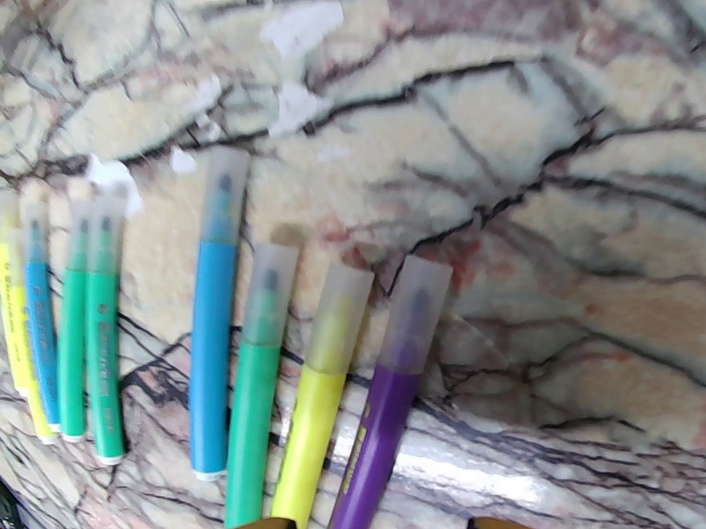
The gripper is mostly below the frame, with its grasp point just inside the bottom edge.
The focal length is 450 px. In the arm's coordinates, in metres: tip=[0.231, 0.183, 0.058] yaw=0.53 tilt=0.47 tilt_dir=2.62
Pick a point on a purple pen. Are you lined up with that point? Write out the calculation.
Purple pen: at (374, 417)
Spot straight below the gripper: (435, 413)
Gap right in the image ≈ -0.018 m
Gap up in the image ≈ 0.001 m
Image right, in the arm's axes = (cos(yaw), sin(yaw)) = (cos(0.53), sin(0.53)) = (0.863, 0.506)
Image up, in the arm's axes = (-sin(yaw), cos(yaw)) = (-0.506, 0.863)
Move = gap right × image right + gap up × image up = -0.018 × (0.863, 0.506) + 0.001 × (-0.506, 0.863) = (-0.016, -0.008) m
New position = tip + move = (0.231, 0.183) + (-0.016, -0.008) = (0.215, 0.175) m
Length of the move = √((-0.016)² + (-0.008)²) = 0.018 m
Lined up (within 0.02 m)? 0.018 < 0.02, so yes
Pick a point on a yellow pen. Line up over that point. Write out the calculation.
Yellow pen: at (313, 403)
Spot straight below the gripper: (435, 413)
Gap right in the image ≈ -0.039 m
Gap up in the image ≈ 0.004 m
Image right, in the arm's axes = (cos(yaw), sin(yaw)) = (cos(0.53), sin(0.53)) = (0.863, 0.506)
Image up, in the arm's axes = (-sin(yaw), cos(yaw)) = (-0.506, 0.863)
Move = gap right × image right + gap up × image up = -0.039 × (0.863, 0.506) + 0.004 × (-0.506, 0.863) = (-0.036, -0.016) m
New position = tip + move = (0.231, 0.183) + (-0.036, -0.016) = (0.195, 0.167) m
Length of the move = √((-0.036)² + (-0.016)²) = 0.039 m
Already lined up (within 0.02 m)? 0.039 ≥ 0.02, so no
